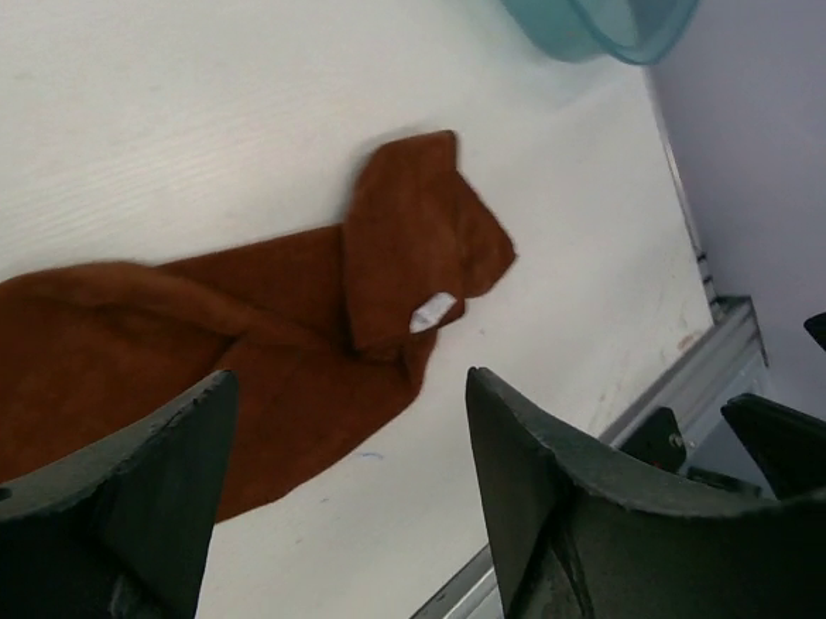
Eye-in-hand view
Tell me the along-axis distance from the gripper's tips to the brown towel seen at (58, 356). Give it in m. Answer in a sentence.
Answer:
The brown towel seen at (58, 356) is 0.090 m ahead.
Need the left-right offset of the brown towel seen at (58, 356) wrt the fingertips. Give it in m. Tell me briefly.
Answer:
Probably 0.169 m left.
